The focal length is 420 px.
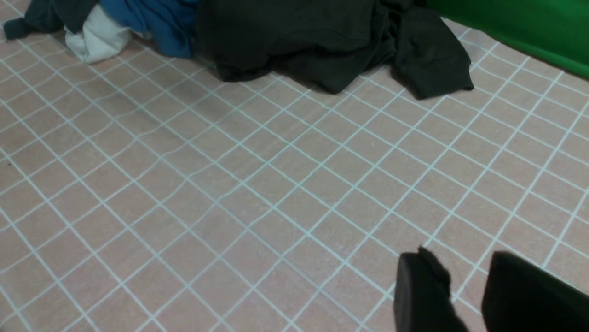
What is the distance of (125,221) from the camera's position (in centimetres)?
44.5

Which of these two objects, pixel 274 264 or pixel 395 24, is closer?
pixel 274 264

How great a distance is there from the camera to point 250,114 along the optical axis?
0.54 meters

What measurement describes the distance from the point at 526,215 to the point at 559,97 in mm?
203

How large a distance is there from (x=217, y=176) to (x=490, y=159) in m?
0.32

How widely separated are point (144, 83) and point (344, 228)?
355 millimetres

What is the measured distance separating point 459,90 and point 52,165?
51.8 centimetres

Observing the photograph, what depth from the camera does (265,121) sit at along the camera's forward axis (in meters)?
0.53

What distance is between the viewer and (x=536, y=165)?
47.8cm

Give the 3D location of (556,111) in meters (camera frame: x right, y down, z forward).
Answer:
(0.320, -0.079, 0.530)

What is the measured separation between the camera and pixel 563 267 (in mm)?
402

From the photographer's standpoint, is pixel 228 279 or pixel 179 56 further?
pixel 179 56

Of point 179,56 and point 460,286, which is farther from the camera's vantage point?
point 179,56

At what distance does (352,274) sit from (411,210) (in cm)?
9.9

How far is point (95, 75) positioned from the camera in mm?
596

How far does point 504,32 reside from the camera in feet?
2.01

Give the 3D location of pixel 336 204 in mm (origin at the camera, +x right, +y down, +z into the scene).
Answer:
(36, 33, 453)

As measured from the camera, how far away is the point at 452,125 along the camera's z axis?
52.0 centimetres

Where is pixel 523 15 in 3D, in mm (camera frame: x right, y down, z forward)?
(305, -218, 579)

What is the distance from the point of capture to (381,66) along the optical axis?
1.949 feet

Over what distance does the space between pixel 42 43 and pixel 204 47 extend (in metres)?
0.27
